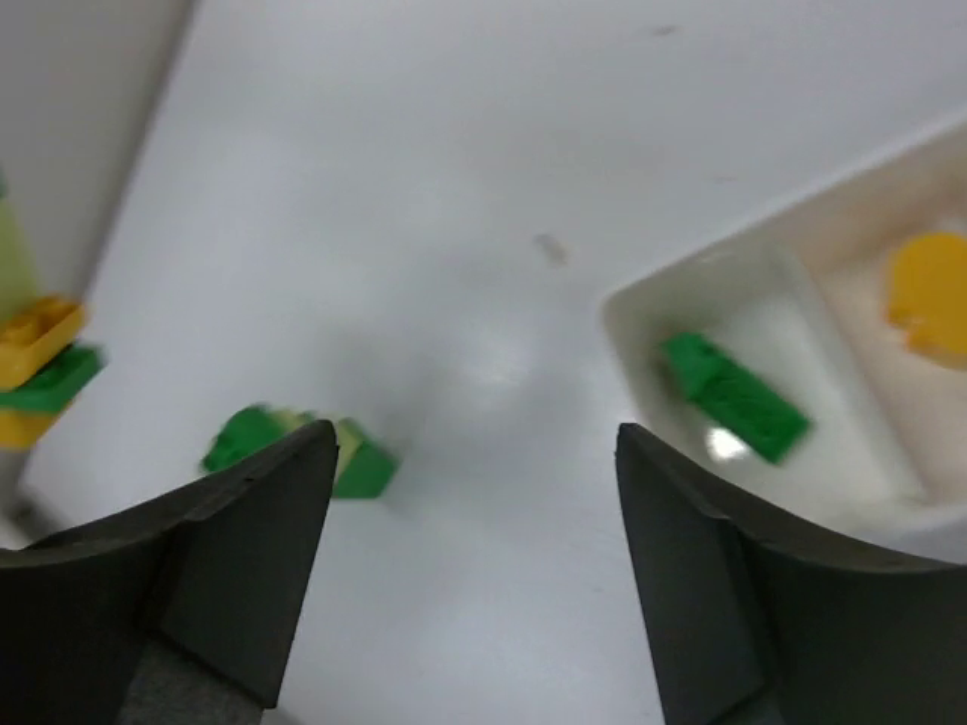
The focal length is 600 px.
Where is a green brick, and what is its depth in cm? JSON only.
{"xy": [62, 378], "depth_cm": 20.8}
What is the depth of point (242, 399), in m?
0.521
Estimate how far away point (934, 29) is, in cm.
32.5
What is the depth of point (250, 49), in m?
0.619
